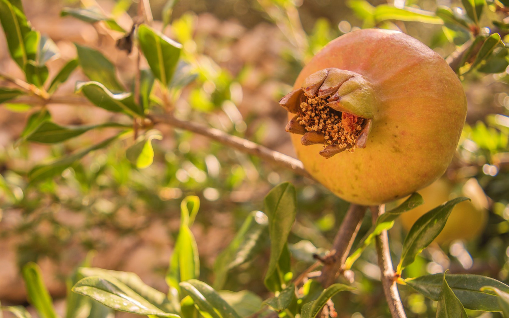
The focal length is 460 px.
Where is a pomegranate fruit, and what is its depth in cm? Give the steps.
Location: (375, 116)
Opposite edges: (293, 142), (462, 88)
Span in pixels = sqrt((462 - 293)^2 + (142 - 88)^2) = 177 px
True span: about 7.7 cm
Distance = focal length * true span / span in pixels = 460 * 7.7 / 177 = 20.0 cm
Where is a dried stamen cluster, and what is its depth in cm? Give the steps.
Location: (330, 122)
Opposite edges: (300, 106), (357, 138)
Span in pixels = sqrt((357 - 300)^2 + (138 - 106)^2) = 65 px
True span: about 2.9 cm
Distance = focal length * true span / span in pixels = 460 * 2.9 / 65 = 20.5 cm
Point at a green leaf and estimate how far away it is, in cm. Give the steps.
Location: (279, 225)
Opposite edges: (271, 290), (284, 182)
Span in pixels = sqrt((284 - 271)^2 + (290 - 182)^2) = 109 px
True span: about 5.6 cm
Distance = focal length * true span / span in pixels = 460 * 5.6 / 109 = 23.6 cm
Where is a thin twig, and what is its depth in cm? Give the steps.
Location: (234, 143)
Opposite edges: (149, 115), (312, 178)
Span in pixels = sqrt((312 - 149)^2 + (178 - 115)^2) = 175 px
True span: about 10.2 cm
Distance = focal length * true span / span in pixels = 460 * 10.2 / 175 = 26.8 cm
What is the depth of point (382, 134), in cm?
19.7
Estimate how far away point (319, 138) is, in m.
0.205
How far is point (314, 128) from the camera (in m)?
0.205
